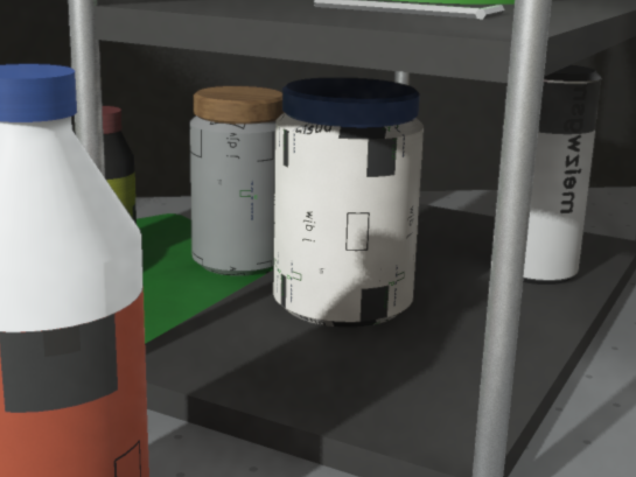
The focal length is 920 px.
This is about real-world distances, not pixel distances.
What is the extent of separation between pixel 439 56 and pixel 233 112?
0.891 ft

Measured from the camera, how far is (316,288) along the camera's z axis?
500mm

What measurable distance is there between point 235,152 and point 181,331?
0.455 feet

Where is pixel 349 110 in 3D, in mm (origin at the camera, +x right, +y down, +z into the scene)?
(16, -66, 469)

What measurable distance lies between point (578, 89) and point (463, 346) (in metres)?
0.171

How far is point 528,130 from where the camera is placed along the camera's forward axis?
315mm

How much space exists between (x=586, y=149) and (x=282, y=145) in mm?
192

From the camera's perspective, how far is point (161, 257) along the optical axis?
0.652 m

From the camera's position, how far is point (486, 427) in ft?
1.160

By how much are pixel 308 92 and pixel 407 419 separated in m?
0.178

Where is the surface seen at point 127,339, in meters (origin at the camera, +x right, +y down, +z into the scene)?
(-0.062, 0.033, 0.300)

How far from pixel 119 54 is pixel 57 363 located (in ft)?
2.674

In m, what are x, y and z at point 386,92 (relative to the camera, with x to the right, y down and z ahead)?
(0.037, -0.078, 0.490)

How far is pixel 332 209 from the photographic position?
48.3cm

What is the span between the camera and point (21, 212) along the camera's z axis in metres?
0.274

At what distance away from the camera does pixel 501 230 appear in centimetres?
32.9

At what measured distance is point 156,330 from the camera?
0.534 meters

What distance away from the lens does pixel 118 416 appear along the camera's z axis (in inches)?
11.92
